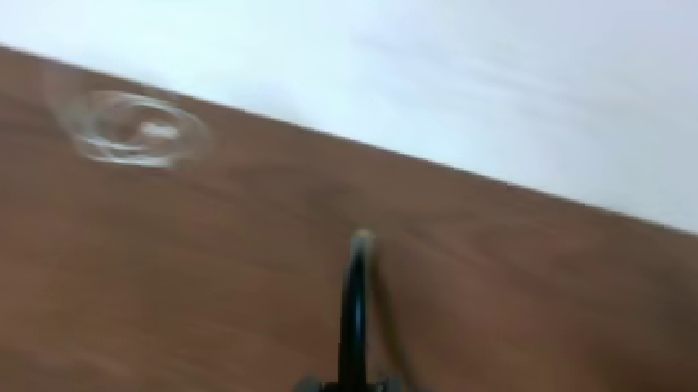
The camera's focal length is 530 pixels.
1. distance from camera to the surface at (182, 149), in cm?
61.8 cm
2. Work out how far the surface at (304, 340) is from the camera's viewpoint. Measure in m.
0.501 m
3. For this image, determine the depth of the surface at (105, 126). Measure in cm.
61.9 cm
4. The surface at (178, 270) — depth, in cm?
52.3 cm
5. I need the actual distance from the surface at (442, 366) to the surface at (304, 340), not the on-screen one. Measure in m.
0.136 m
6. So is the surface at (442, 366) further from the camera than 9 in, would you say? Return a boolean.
True
